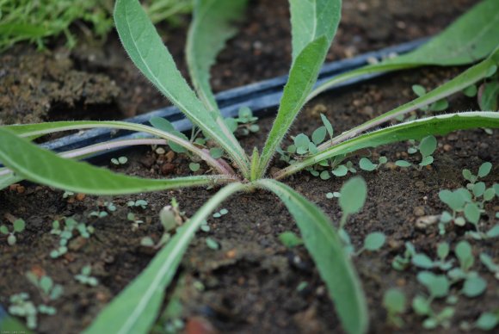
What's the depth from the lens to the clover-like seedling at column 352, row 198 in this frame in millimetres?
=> 529 mm.
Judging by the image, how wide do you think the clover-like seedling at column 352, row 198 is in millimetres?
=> 15 mm.
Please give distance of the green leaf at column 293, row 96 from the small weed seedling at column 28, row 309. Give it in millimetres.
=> 211 mm.
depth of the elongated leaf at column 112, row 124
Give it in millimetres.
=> 612 mm.
